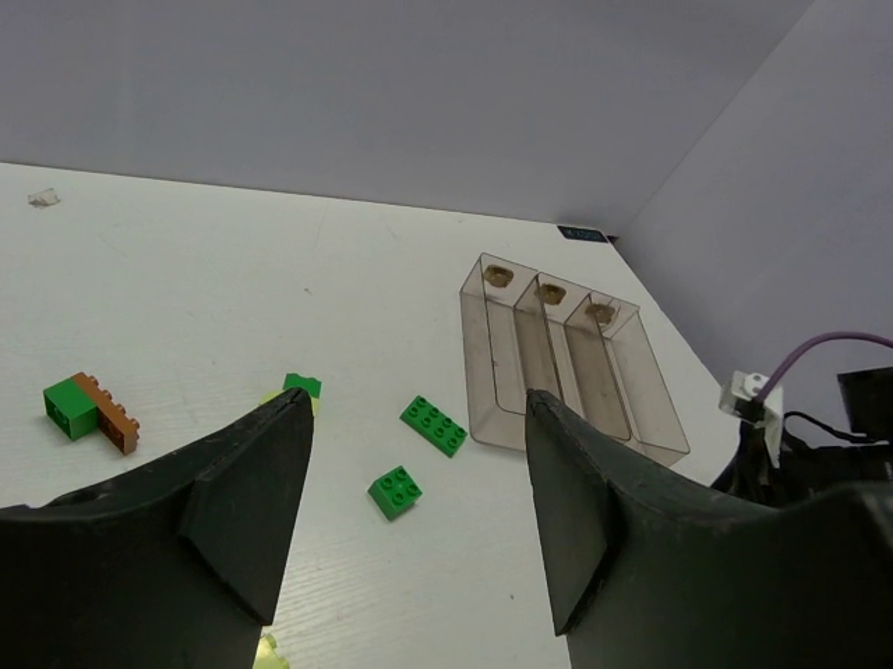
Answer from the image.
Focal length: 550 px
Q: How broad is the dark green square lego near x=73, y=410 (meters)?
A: 0.029
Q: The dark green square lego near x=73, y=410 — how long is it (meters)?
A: 0.041
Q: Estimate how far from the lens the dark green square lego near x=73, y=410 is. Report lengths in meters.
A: 0.384
